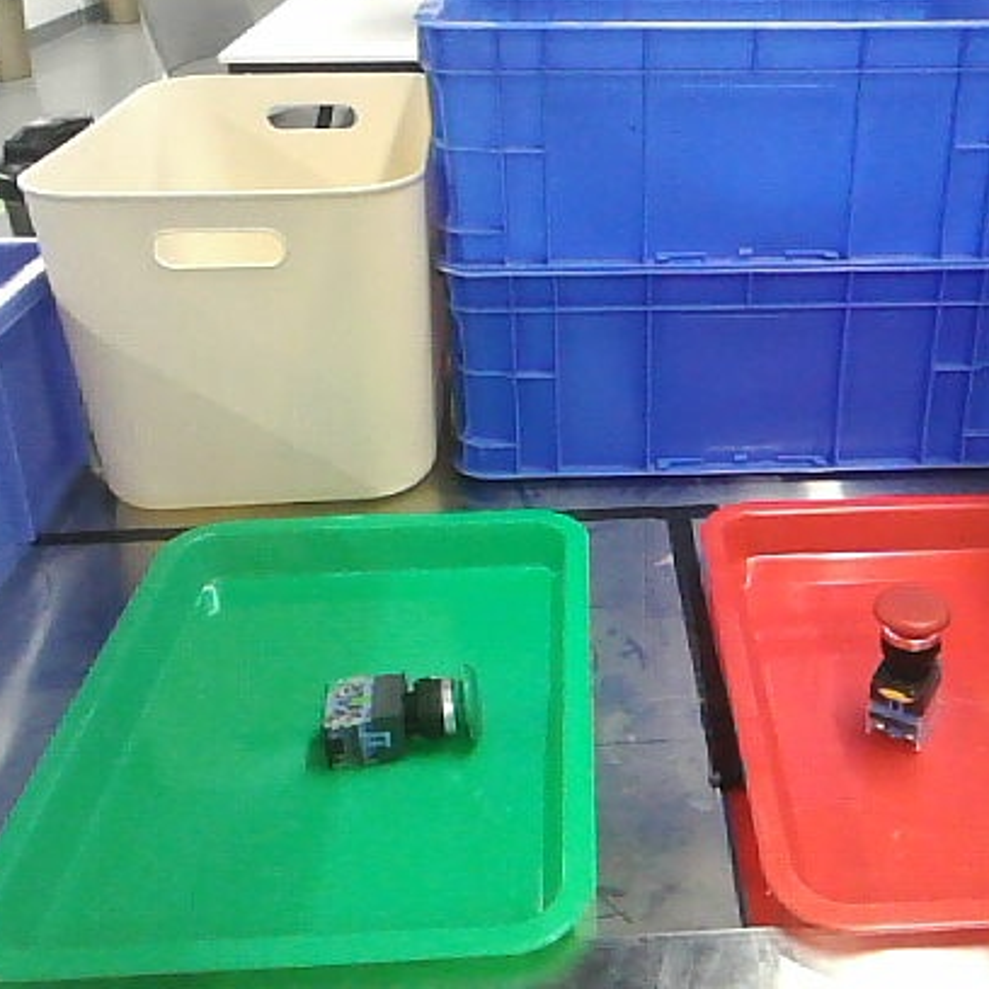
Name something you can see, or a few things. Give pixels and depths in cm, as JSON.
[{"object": "green plastic tray", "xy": [192, 791], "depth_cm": 59.6}, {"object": "cream plastic storage basket", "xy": [243, 282], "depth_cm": 75.3}]
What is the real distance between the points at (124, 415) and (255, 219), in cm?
17.8
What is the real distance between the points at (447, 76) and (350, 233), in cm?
11.6
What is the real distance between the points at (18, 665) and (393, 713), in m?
0.25
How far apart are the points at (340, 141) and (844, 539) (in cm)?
59.7
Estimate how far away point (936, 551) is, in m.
0.78
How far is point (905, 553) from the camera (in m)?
0.78
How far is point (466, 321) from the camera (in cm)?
82.2
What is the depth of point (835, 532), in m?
0.78
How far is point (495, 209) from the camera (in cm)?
78.3
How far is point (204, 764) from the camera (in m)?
0.61
